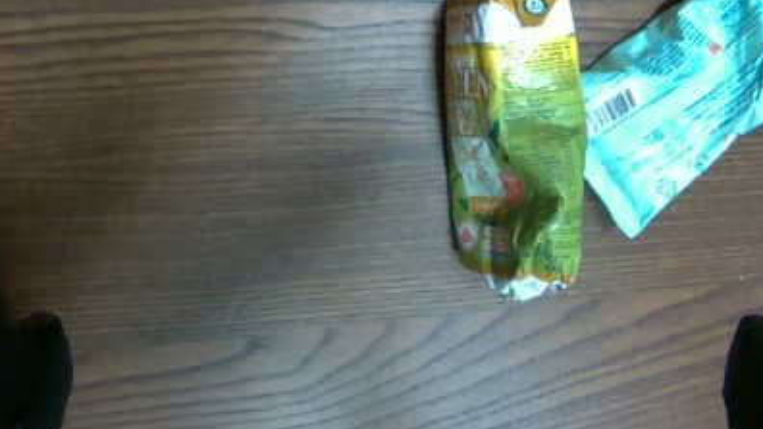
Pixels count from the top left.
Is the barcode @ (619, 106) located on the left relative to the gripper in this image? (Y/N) N
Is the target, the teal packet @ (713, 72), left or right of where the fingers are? right
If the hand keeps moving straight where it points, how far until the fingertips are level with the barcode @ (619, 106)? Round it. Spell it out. eight inches
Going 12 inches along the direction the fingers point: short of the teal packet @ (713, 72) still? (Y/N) N
